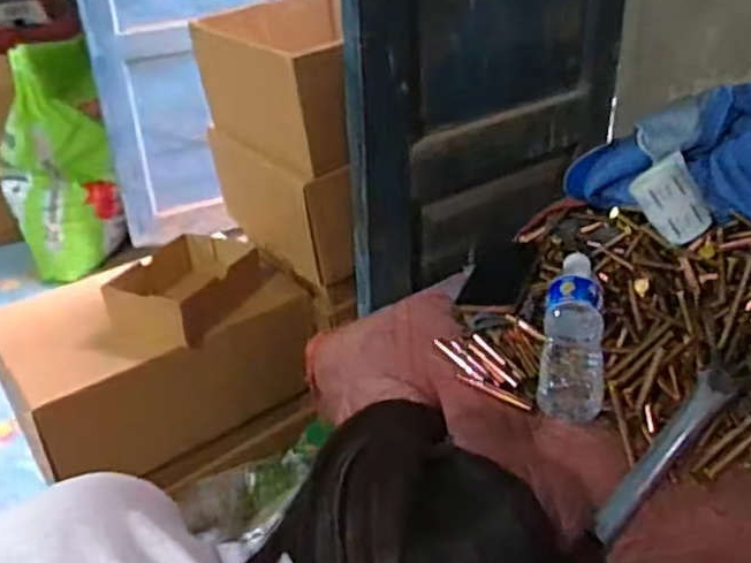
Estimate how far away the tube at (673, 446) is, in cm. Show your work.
Edge pixels: (727, 373), (592, 537)
Physical span ≈ 19.3 cm
Apparent span = √((727 - 592)² + (537 - 373)²) = 212 px
Focal length ≈ 710 px
Distance from the camera = focal length · physical span / apparent span = 710 · 19.3 / 212 = 64.6 cm
